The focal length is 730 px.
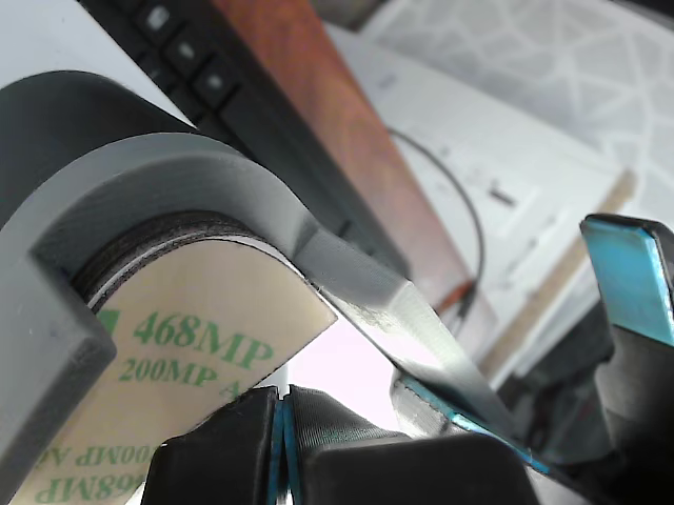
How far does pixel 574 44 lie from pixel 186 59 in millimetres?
1919

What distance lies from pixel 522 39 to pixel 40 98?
216.9 cm

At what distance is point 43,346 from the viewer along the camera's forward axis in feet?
0.254

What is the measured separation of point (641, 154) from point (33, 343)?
2115mm

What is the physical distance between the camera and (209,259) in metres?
0.102

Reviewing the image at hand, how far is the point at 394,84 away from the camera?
1.945m

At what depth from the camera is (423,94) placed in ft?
6.318

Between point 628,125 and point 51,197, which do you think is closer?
point 51,197

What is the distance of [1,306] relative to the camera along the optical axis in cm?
8.4

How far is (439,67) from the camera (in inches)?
79.80

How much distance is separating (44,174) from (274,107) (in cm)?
45.4

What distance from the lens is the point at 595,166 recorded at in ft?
5.885

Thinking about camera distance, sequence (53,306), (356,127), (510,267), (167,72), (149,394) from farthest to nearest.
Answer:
(510,267) > (356,127) > (167,72) > (149,394) > (53,306)

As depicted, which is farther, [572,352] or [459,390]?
[572,352]

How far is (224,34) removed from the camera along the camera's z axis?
0.467 metres

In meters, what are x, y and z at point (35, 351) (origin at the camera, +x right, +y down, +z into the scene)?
(-0.037, 0.010, 0.078)

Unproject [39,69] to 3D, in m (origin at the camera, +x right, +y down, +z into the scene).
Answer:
(-0.063, -0.040, 0.129)

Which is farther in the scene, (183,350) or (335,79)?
(335,79)

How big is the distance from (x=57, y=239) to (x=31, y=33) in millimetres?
60

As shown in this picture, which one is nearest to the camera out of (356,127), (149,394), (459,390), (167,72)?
(149,394)

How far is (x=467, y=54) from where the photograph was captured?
2.061 meters

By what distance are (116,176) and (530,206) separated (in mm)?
1672

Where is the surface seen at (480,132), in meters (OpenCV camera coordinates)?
(0.342, -0.357, 1.843)
